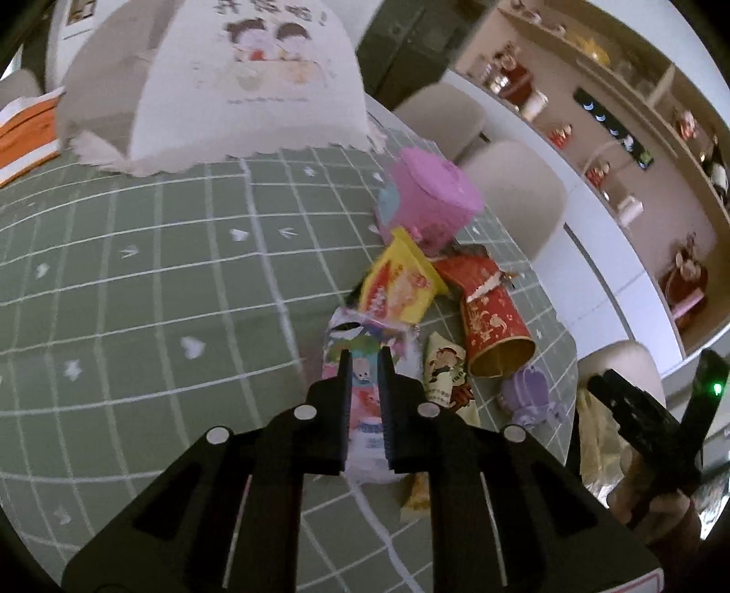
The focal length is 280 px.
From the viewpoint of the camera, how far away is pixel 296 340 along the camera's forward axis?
19.5 centimetres

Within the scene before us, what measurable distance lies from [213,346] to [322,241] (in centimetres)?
13.8

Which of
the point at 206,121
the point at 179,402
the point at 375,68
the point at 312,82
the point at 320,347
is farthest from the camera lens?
the point at 375,68

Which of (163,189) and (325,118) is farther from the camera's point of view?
(325,118)

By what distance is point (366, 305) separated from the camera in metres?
0.211

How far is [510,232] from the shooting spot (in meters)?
0.871

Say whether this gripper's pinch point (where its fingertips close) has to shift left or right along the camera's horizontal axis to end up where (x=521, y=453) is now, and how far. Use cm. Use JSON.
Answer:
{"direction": "right", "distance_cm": 4.2}

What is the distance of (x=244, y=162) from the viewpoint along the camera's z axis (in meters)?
0.270

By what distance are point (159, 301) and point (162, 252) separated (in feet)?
0.146

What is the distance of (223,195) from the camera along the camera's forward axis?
0.232m

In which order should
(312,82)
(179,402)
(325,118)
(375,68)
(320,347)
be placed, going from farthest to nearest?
1. (375,68)
2. (325,118)
3. (312,82)
4. (320,347)
5. (179,402)

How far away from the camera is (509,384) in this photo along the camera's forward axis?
0.228 metres

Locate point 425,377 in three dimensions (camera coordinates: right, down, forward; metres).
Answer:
(0.049, 0.066, 0.205)

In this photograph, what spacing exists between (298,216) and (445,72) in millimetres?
1369

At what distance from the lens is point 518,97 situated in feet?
3.270

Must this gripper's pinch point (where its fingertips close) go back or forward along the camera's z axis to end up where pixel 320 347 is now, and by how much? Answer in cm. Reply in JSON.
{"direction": "forward", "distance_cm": 6.9}

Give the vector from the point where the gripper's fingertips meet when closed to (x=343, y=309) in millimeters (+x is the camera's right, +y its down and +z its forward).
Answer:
(-13, -21, 69)

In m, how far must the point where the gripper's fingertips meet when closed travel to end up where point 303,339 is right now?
0.079

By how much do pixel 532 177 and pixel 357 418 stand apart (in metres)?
0.954

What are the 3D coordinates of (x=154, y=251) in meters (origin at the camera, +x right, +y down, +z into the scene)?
(-0.166, -0.032, 0.178)

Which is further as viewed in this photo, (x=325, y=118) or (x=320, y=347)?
(x=325, y=118)

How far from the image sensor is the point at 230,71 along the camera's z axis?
222 mm

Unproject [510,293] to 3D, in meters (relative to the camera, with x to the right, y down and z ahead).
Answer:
(0.208, 0.004, 0.354)

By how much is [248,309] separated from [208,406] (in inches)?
2.99

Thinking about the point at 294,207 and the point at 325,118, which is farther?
the point at 325,118

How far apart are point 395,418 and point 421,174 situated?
207 mm

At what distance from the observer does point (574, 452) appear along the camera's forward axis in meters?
0.269
